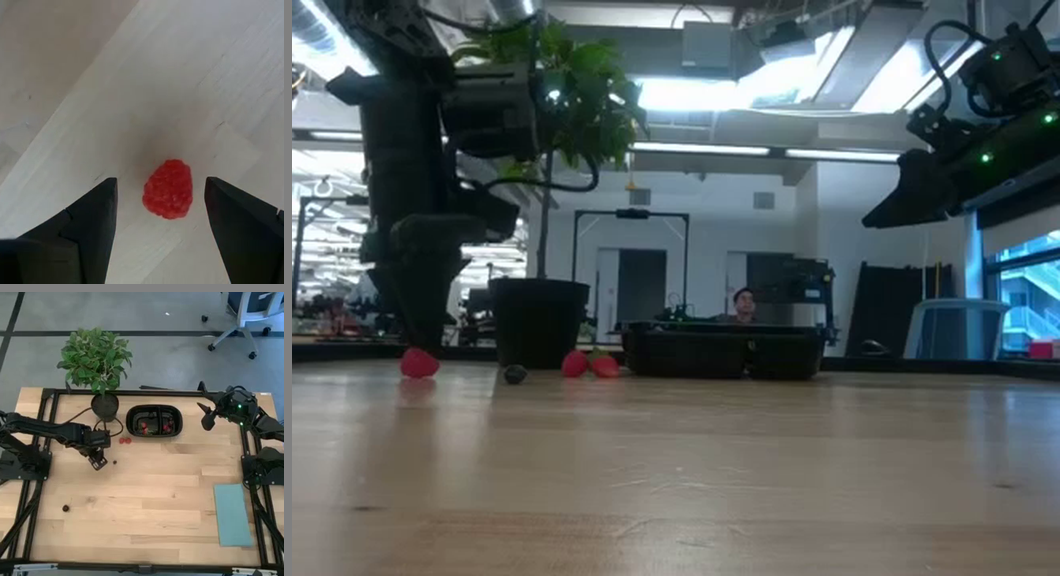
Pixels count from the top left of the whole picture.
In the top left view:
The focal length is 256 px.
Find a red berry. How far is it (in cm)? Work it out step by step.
Location: (169, 189)
Edges: (167, 160), (167, 218)
Size in pixels = 218 - 160 = 58 px
Physical size ≈ 2.8 cm
Depth = focal length · physical size / size in pixels = 256 · 2.8 / 58 = 12.4 cm
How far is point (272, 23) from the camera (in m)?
0.12
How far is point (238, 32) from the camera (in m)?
0.12
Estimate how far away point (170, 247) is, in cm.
13.8
